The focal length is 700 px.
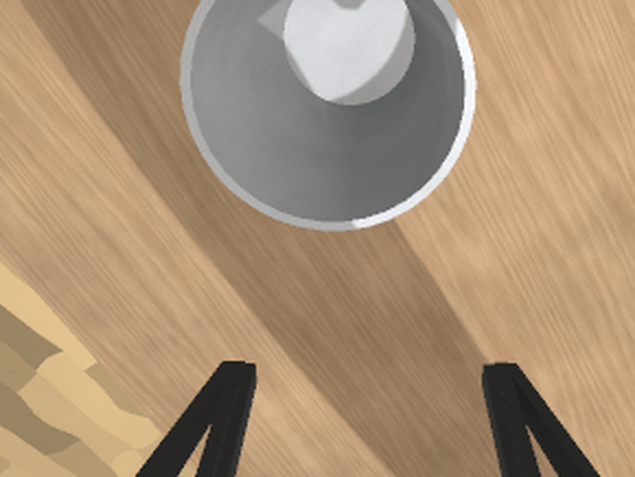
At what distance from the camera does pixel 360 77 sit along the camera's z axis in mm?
294

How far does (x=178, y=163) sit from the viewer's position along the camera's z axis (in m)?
0.323

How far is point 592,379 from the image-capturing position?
13.73 inches

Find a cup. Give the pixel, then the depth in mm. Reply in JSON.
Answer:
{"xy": [327, 82], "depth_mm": 296}

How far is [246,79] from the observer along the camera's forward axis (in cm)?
24.9

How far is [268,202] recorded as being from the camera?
22.1 centimetres
